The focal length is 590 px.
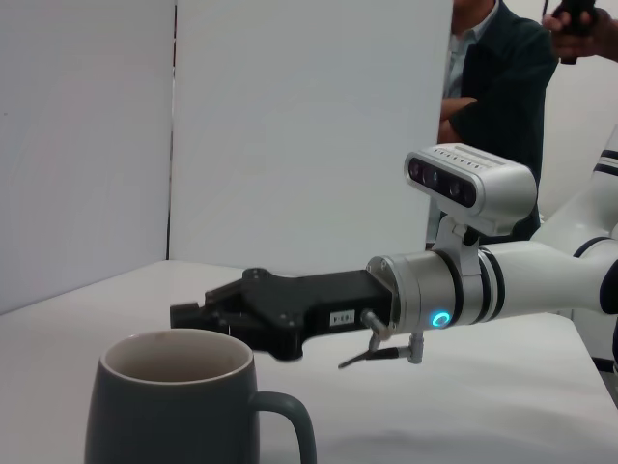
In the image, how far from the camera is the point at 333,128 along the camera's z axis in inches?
32.46

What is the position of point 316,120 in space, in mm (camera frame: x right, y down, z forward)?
(19, -161, 830)

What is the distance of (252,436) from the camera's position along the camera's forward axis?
31.2 cm

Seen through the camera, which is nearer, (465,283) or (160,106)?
(465,283)

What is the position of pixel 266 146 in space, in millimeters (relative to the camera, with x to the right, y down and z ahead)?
(-52, -129, 858)

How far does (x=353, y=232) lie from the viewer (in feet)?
2.758

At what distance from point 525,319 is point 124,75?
0.600 metres

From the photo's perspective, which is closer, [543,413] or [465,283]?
[465,283]

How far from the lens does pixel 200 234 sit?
913mm

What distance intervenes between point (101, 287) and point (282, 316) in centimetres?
46.8

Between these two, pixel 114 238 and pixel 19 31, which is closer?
pixel 19 31

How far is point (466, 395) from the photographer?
50.6 cm

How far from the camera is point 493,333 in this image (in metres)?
0.687

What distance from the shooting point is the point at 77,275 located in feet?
2.422

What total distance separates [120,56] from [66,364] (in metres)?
0.415

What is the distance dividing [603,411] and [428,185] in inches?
10.11

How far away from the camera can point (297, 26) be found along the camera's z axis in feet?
2.680
